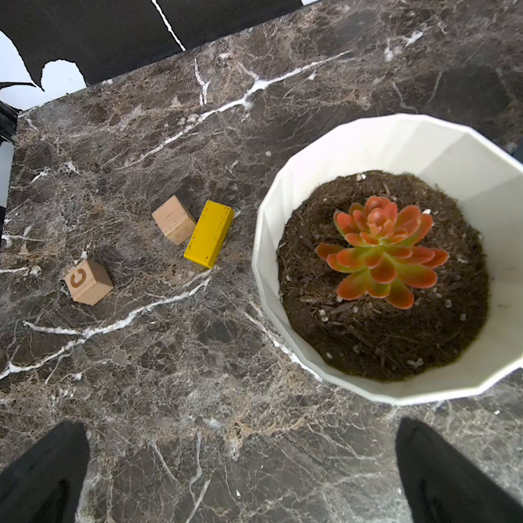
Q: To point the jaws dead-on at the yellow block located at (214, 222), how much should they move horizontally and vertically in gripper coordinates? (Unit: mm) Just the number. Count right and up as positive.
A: -25, -28
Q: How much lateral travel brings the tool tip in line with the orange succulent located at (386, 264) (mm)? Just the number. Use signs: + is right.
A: 78
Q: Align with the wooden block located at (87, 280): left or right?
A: left
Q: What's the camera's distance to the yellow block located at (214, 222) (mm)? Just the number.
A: 313
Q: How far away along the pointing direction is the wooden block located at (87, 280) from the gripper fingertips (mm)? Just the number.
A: 209
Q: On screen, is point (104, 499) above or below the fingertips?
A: below
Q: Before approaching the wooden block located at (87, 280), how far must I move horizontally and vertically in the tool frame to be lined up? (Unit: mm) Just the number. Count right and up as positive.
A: -150, -77
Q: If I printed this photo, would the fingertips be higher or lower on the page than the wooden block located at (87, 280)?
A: lower
